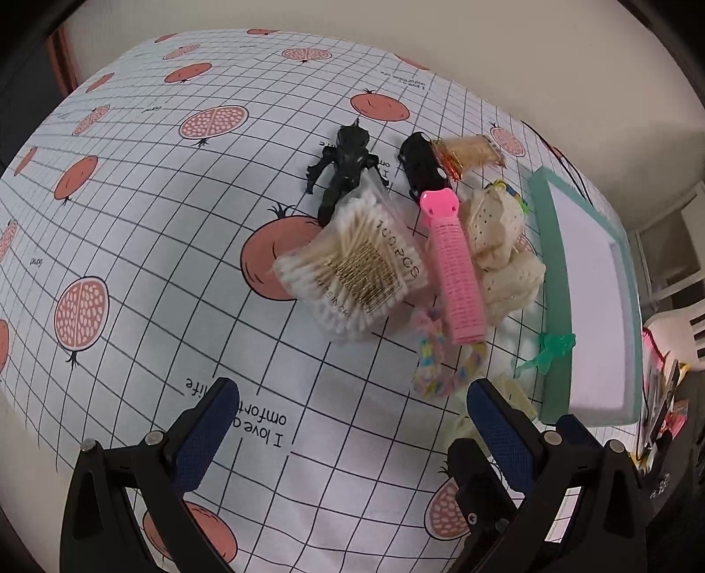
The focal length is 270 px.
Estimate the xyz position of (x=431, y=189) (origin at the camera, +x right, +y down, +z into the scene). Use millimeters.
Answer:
(62, -87, 189)

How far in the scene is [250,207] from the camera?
17.8 centimetres

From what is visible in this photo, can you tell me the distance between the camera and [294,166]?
0.196m

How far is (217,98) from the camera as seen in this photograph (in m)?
0.211

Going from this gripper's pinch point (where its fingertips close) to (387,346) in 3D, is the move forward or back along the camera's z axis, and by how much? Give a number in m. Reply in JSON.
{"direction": "forward", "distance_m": 0.038}

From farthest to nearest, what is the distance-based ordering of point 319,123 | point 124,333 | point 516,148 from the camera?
point 516,148
point 319,123
point 124,333

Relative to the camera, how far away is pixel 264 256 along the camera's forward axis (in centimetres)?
17.0

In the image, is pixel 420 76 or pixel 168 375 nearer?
pixel 168 375

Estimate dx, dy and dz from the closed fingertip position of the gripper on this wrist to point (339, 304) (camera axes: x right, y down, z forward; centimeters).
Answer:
(-0.6, -3.4, 1.1)

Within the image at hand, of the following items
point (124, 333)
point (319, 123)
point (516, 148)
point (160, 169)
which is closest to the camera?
point (124, 333)

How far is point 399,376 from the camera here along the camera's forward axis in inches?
6.49

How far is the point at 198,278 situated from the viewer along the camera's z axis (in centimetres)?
15.6

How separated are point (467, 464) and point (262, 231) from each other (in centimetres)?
18.1

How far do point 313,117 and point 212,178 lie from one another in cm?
11.8

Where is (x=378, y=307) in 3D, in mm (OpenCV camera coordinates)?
(15, 2, 146)

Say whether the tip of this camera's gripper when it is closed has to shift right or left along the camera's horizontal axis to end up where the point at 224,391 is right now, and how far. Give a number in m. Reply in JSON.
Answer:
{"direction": "left", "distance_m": 0.049}

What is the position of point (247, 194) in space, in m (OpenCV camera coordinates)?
(-0.078, -0.082, 0.181)

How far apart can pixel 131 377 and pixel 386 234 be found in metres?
0.185

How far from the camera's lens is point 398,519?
0.444 ft

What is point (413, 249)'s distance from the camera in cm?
16.0

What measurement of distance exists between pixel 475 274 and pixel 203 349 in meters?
0.172

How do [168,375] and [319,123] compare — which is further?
[319,123]

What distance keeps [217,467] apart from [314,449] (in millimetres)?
62

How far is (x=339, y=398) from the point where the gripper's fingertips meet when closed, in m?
0.032

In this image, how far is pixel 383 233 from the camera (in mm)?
147

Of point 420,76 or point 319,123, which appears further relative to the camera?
point 420,76

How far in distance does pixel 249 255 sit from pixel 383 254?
0.284ft
